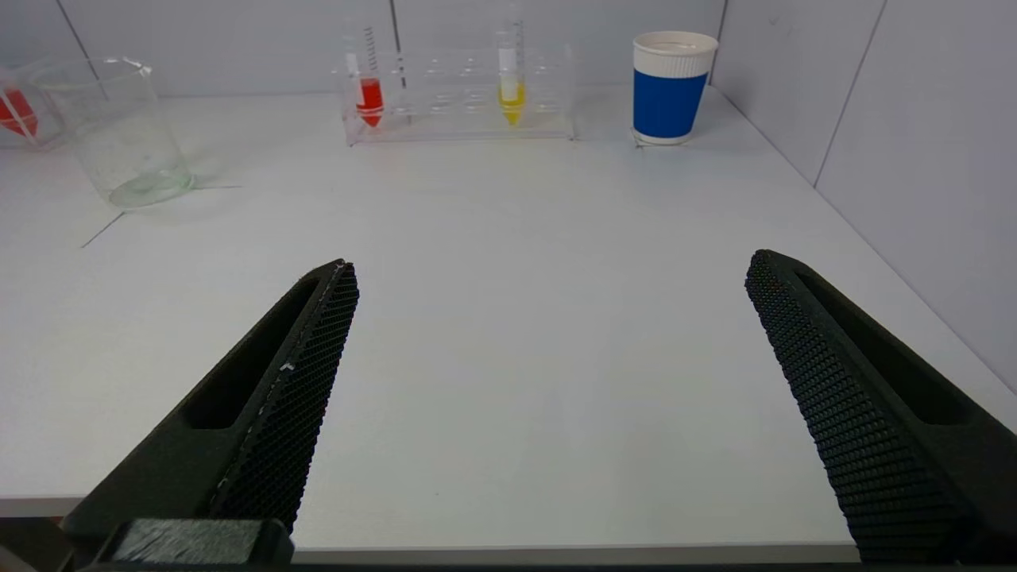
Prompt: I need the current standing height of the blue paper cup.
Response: 91 mm.

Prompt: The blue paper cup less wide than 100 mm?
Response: Yes.

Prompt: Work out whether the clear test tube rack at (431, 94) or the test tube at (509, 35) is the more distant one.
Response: The clear test tube rack.

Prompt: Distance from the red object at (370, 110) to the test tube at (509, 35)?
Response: 159 mm.

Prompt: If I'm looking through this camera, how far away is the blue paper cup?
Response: 462 mm.

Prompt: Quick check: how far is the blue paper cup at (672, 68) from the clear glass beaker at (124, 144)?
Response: 470 mm.

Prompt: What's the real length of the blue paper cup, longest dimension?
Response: 109 mm.

